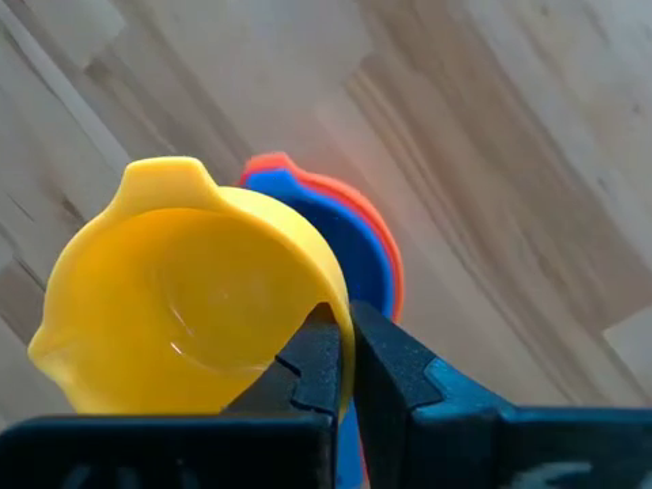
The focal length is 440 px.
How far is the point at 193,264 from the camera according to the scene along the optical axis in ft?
0.403

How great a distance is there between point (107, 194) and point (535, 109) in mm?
214

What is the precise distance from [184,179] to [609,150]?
0.191m

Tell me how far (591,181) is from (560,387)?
0.103 m

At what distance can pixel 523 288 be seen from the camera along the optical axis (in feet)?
0.709

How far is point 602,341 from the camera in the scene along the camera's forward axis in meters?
0.217

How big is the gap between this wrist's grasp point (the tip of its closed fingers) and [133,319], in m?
0.058

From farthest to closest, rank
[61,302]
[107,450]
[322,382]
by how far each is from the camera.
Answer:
[61,302] > [322,382] > [107,450]

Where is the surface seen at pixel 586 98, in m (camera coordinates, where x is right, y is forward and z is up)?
(0.112, 0.195, 0.063)

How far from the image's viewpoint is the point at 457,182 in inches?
8.21

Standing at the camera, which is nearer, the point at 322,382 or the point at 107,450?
the point at 107,450

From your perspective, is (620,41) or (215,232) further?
(620,41)

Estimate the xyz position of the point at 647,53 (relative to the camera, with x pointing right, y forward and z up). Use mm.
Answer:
(133, 189, 79)

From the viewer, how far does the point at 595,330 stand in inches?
8.53

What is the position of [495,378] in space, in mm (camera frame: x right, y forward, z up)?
(86, 228, -68)

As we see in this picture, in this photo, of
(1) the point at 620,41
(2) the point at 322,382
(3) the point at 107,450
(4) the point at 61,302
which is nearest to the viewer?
(3) the point at 107,450

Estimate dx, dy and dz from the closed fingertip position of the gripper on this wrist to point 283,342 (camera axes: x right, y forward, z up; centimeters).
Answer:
(-1.7, 1.8, -1.0)

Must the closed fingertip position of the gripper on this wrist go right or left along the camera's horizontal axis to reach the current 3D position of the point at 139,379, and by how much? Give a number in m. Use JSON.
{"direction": "left", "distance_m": 0.055}

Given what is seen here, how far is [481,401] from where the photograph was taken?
62 millimetres

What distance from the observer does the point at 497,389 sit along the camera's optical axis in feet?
0.750

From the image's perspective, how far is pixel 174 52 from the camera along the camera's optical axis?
8.24 inches

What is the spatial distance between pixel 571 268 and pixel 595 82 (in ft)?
0.271

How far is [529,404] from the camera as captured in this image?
0.229m

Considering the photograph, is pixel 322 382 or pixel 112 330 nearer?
pixel 322 382

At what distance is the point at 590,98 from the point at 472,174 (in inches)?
2.24

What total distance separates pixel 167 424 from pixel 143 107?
0.216m

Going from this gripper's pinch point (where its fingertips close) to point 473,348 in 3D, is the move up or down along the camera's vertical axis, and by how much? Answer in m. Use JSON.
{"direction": "down", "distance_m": 0.033}
